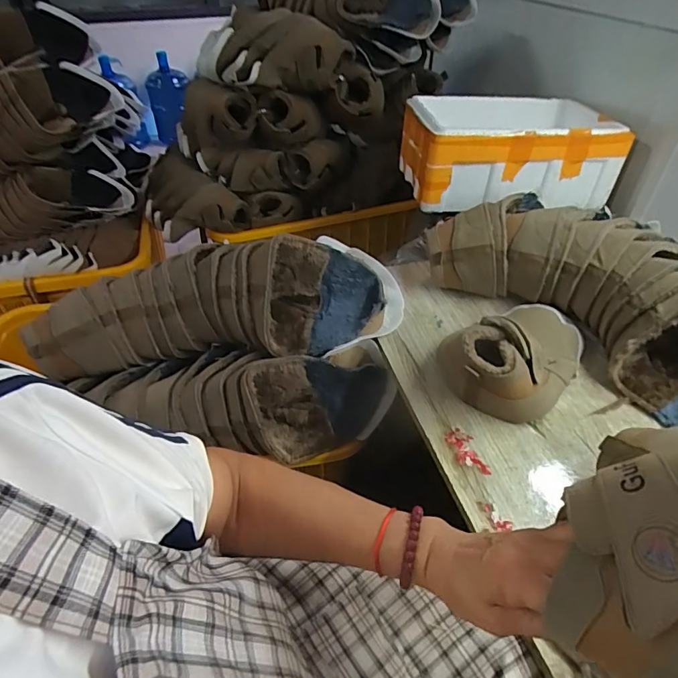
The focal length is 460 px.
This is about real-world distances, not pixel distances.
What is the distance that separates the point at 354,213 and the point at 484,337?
90.9 cm

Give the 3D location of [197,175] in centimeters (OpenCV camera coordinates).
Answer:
(-41.5, -48.0, 134.3)

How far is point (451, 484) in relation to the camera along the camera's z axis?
1.786ft

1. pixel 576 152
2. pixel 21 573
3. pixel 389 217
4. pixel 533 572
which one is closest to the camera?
pixel 21 573

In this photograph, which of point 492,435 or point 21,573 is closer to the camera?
point 21,573

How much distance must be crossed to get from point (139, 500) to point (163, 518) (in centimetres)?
2.8

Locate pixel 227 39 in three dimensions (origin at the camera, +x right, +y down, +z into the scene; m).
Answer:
(-0.271, -0.726, 1.108)

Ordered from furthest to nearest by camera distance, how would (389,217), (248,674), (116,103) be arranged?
1. (389,217)
2. (116,103)
3. (248,674)

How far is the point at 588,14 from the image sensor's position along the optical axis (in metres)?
1.09

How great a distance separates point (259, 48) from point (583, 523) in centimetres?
122.1

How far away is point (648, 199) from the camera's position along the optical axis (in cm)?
90.7

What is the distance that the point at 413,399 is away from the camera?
640 millimetres

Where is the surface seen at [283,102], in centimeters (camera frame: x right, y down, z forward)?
(-13.9, -59.2, 114.4)

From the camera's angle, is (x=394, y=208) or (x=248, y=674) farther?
(x=394, y=208)

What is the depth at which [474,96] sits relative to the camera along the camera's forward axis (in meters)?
1.09

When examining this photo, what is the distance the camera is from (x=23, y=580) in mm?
175

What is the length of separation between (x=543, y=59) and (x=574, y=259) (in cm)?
75.5

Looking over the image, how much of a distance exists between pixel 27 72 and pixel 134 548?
4.529ft

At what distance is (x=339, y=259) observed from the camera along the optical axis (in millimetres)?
724

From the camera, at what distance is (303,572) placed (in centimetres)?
46.3

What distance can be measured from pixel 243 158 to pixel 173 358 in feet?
2.31

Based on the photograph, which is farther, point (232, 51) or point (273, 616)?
point (232, 51)

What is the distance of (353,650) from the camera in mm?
427
